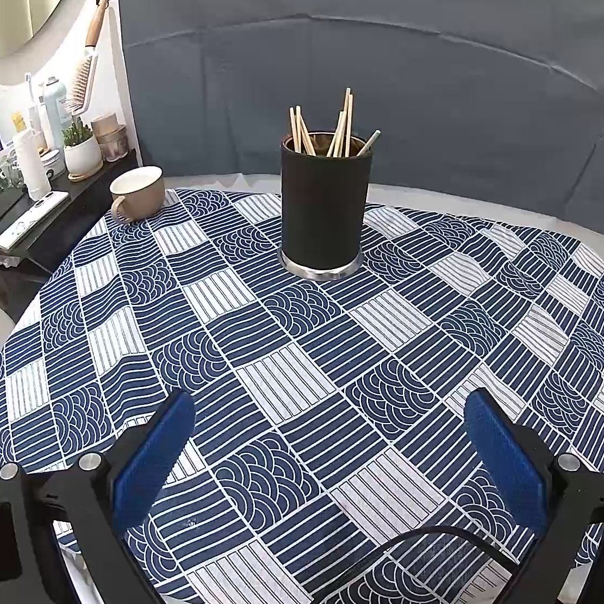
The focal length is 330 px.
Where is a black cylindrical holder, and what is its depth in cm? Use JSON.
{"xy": [324, 190], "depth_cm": 34.9}
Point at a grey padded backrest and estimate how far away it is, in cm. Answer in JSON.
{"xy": [517, 74], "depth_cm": 40.8}
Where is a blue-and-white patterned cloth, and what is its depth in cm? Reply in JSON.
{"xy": [327, 445], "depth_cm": 28.0}
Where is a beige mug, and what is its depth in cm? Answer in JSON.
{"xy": [139, 190], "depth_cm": 46.2}
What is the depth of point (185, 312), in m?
0.377
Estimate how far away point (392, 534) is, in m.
0.222
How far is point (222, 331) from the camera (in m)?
0.361
